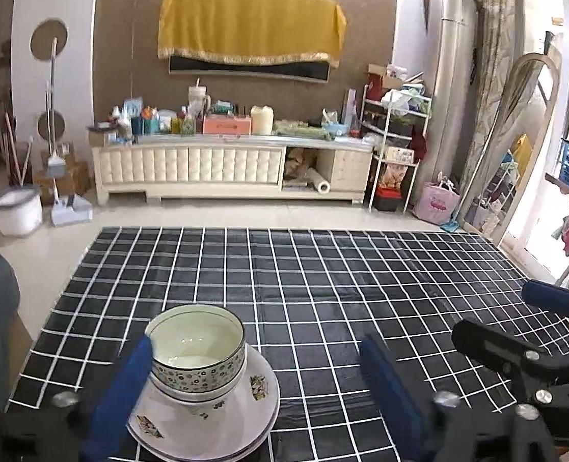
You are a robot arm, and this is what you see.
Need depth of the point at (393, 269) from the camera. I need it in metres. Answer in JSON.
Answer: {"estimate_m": 0.63}
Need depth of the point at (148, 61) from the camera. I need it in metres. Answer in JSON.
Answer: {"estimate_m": 1.60}
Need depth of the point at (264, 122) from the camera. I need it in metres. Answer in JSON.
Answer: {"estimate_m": 1.67}
